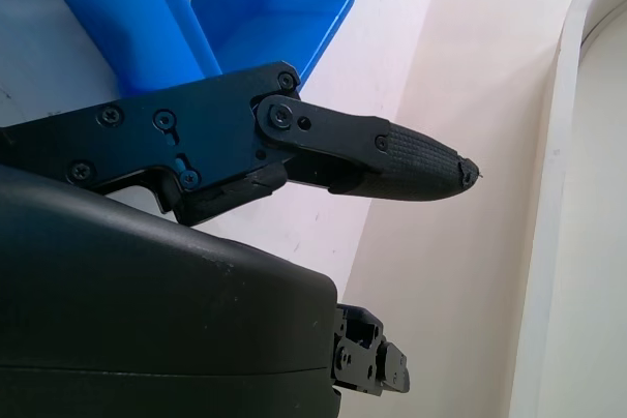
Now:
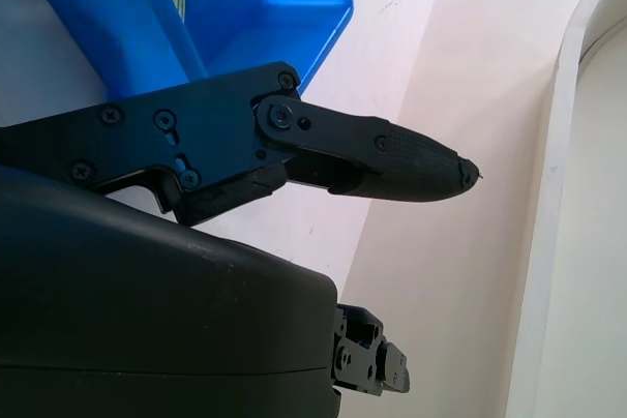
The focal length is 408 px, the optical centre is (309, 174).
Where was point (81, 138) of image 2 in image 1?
on the gripper
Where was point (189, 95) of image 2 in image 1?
on the gripper
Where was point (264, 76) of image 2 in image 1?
on the gripper
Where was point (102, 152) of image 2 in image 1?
on the gripper
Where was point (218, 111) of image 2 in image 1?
on the gripper
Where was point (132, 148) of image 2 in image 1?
on the gripper
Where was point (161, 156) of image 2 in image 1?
on the gripper
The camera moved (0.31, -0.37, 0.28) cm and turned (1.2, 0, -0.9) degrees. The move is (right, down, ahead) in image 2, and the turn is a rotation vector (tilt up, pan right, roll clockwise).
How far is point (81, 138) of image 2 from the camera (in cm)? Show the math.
Same point in image 1: it moves with the camera, so can't triangulate
Depth ≈ 7.2 cm
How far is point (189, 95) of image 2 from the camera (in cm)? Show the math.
Same point in image 1: it moves with the camera, so can't triangulate
Depth ≈ 8.2 cm
